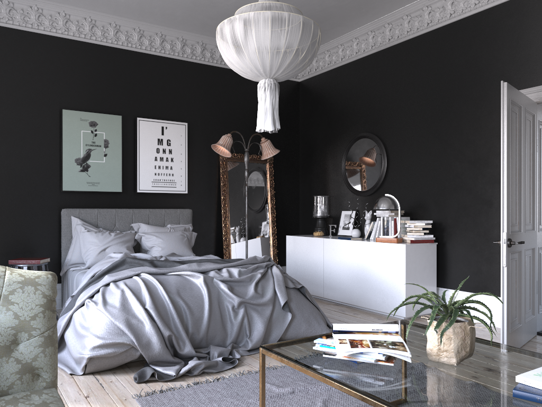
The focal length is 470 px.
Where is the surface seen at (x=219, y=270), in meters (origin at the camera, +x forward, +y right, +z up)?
(4.71, -0.51, -0.57)

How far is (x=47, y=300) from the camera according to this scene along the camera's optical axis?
2.31m

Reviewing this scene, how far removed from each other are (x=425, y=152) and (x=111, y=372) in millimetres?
4417

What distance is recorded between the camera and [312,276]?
6846mm

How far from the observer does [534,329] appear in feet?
15.4

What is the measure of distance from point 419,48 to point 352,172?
1.93m

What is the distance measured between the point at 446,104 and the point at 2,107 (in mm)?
5413

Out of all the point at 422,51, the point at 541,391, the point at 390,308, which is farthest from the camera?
the point at 422,51

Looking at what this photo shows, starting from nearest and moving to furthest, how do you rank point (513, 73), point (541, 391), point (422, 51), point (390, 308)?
point (541, 391) < point (513, 73) < point (390, 308) < point (422, 51)

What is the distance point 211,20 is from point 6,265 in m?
4.17

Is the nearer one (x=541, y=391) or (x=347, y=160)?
(x=541, y=391)

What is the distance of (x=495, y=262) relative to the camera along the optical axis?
16.9 ft

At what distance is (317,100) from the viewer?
25.5 feet

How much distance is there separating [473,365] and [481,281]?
3.51m

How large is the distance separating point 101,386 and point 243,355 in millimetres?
1200

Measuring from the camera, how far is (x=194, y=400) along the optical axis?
3118 mm

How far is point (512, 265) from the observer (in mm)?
4210

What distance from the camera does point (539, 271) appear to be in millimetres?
4873

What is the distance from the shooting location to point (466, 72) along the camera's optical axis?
5.46 meters

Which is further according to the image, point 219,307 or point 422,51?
point 422,51

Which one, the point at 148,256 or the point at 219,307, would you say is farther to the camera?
the point at 148,256

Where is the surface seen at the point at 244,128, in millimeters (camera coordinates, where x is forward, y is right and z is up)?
(7597, -424, 1364)

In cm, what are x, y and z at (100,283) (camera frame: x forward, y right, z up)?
(418, -152, -63)
